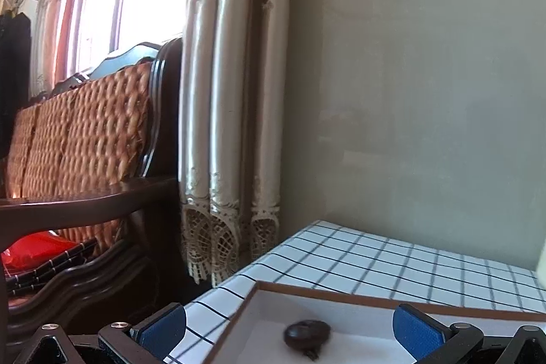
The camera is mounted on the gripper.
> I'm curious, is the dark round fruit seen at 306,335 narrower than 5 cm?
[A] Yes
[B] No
[A] Yes
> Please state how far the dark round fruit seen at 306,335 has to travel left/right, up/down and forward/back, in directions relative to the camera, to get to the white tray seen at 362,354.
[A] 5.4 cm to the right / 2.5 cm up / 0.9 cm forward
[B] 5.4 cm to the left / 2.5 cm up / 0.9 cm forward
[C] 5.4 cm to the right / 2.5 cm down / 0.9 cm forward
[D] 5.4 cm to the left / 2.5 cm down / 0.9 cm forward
[C] 5.4 cm to the right / 2.5 cm down / 0.9 cm forward
